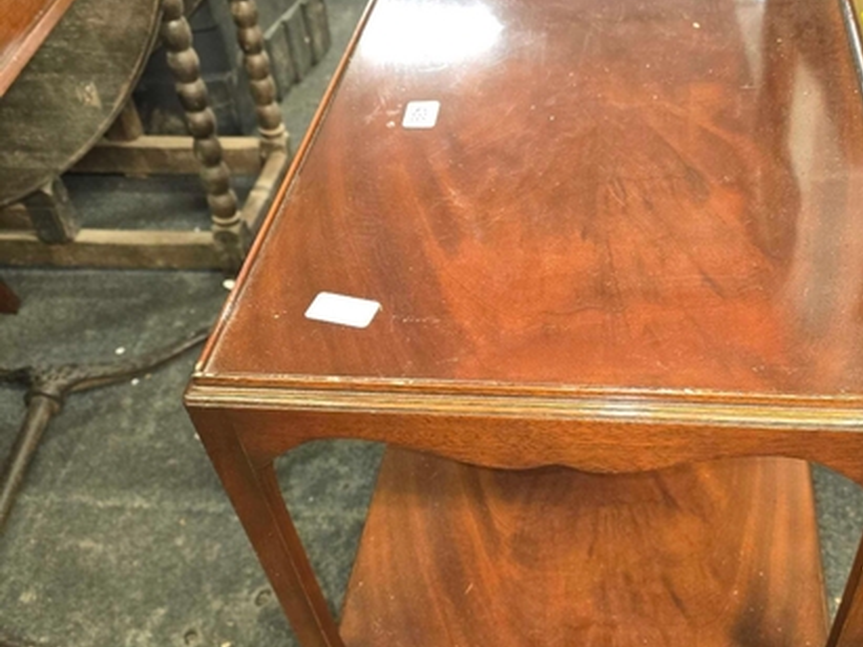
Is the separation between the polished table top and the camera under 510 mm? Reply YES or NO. NO
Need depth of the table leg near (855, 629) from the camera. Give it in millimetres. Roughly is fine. ~965 mm
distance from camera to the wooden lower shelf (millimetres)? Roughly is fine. ~1196 mm
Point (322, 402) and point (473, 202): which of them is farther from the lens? point (473, 202)
